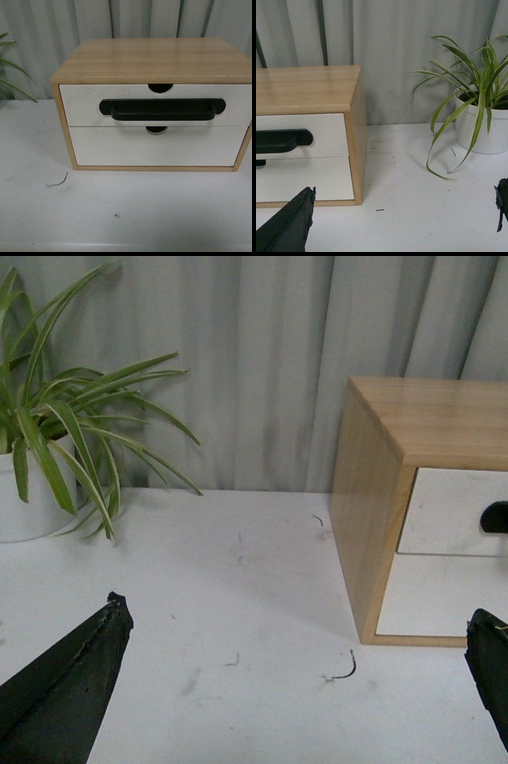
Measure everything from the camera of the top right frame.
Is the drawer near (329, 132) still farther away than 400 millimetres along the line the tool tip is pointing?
No
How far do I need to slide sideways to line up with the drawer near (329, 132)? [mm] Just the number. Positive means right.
-83
